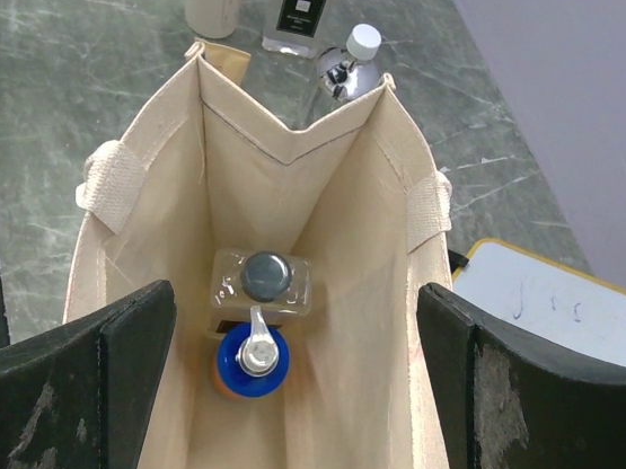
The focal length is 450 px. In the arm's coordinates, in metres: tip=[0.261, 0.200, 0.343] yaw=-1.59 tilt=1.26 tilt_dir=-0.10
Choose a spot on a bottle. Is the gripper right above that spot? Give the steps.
Bottle: pixel (250, 366)
Where the gripper would land: (247, 346)
Gap right in the image ≈ 0.004 m
Gap up in the image ≈ -0.013 m
Image right, in the arm's axes = (cos(yaw), sin(yaw)) = (cos(-1.59), sin(-1.59)) = (-0.019, -1.000)
Image up, in the arm's axes = (-sin(yaw), cos(yaw)) = (1.000, -0.019)
Move = gap right × image right + gap up × image up = 0.004 × (-0.019, -1.000) + (-0.013) × (1.000, -0.019) = (-0.013, -0.004) m
Goal = tip + move = (0.261, 0.200) + (-0.013, -0.004) = (0.248, 0.196) m
Length of the move = √((-0.013)² + (-0.004)²) = 0.014 m
Lined up (within 0.02 m)? 0.014 < 0.02, so yes
